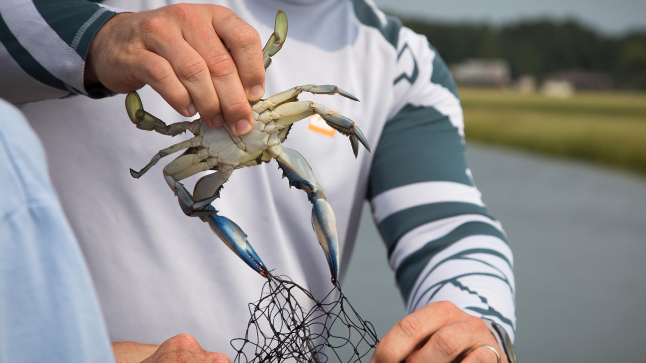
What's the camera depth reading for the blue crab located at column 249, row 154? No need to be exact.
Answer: 73 centimeters.
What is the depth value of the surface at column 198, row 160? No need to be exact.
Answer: 73 centimeters.
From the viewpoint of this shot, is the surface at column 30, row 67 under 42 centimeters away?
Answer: No.
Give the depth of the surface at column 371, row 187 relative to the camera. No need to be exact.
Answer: 101 centimeters.
